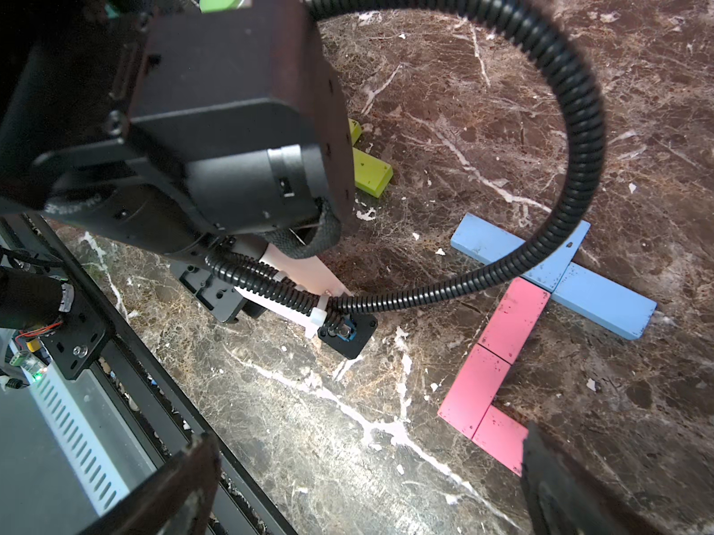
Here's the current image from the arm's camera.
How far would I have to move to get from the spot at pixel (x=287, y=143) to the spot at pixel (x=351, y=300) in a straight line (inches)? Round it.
~4 inches.

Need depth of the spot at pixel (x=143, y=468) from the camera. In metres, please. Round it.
~0.30 metres.

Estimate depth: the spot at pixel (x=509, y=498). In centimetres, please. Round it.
~21 centimetres.

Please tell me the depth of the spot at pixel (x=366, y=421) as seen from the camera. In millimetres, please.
~255 millimetres.

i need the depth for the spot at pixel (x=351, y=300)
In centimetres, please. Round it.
~18 centimetres.

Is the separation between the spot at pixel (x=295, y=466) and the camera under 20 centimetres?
No.

